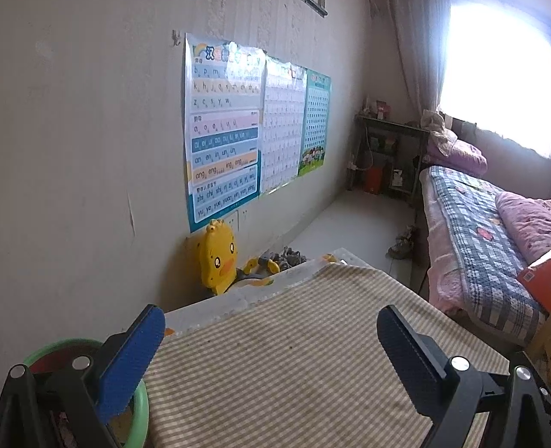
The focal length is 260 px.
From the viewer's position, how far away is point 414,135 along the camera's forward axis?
2193 millimetres

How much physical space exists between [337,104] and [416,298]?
1549 mm

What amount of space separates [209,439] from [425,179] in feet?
6.344

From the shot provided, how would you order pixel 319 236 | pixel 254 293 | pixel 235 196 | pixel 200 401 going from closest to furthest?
pixel 200 401, pixel 254 293, pixel 235 196, pixel 319 236

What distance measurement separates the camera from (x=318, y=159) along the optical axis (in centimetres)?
161.2

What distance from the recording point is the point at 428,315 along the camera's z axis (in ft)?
1.469

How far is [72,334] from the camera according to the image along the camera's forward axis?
1.500 ft

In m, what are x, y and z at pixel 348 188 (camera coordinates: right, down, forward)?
(0.698, -0.344, 2.430)

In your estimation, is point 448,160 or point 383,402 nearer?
point 383,402

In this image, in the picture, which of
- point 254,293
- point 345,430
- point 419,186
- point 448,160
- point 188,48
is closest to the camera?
point 345,430

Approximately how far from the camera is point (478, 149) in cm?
193.6

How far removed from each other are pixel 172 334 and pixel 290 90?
106.9cm

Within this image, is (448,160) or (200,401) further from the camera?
(448,160)

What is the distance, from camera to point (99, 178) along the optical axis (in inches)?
18.53

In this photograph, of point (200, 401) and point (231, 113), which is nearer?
point (200, 401)

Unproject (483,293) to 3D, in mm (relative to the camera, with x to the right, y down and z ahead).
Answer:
(464, 148, 433)

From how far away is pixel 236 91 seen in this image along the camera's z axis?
2.544ft

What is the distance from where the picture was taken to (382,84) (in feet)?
7.324

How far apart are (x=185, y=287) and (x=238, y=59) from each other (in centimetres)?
77.7

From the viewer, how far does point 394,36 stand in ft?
6.351

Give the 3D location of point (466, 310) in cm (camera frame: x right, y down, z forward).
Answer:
(41.0, 18.0, 43.0)

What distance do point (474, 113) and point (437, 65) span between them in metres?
0.601

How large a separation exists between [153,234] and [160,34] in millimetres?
523
